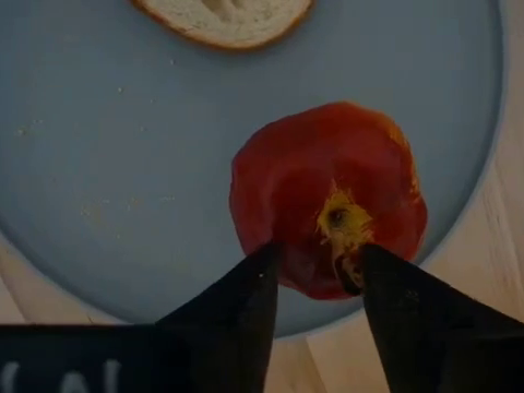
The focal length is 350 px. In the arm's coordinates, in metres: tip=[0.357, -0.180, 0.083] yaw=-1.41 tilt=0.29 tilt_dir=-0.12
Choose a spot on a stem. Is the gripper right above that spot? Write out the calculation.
Stem: pixel (344, 262)
Going straight down, the gripper lands at: (322, 258)
Offset right in the picture ≈ 0.008 m
Offset up in the picture ≈ -0.001 m
Picture right, in the arm's axes = (cos(yaw), sin(yaw)) = (cos(-1.41), sin(-1.41)) = (0.160, -0.987)
Picture up, in the arm's axes = (-sin(yaw), cos(yaw)) = (0.987, 0.160)
Move = offset right × picture right + offset up × picture up = 0.008 × (0.160, -0.987) + (-0.001) × (0.987, 0.160) = (0.000, -0.008) m
Goal = tip + move = (0.357, -0.180) + (0.000, -0.008) = (0.357, -0.188) m
Distance to move = √(0.000² + (-0.008)²) = 0.008 m
Lined up (within 0.02 m)? 0.008 < 0.02, so yes
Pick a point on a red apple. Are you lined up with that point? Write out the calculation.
Red apple: pixel (322, 197)
Going straight down, the gripper lands at: (322, 258)
Offset right in the picture ≈ -0.001 m
Offset up in the picture ≈ 0.020 m
Picture right, in the arm's axes = (cos(yaw), sin(yaw)) = (cos(-1.41), sin(-1.41)) = (0.160, -0.987)
Picture up, in the arm's axes = (-sin(yaw), cos(yaw)) = (0.987, 0.160)
Move = offset right × picture right + offset up × picture up = -0.001 × (0.160, -0.987) + 0.020 × (0.987, 0.160) = (0.020, 0.004) m
Goal = tip + move = (0.357, -0.180) + (0.020, 0.004) = (0.377, -0.176) m
Distance to move = √(0.020² + 0.004²) = 0.02040 m
Lined up (within 0.02 m)? 0.02040 ≥ 0.02, so no
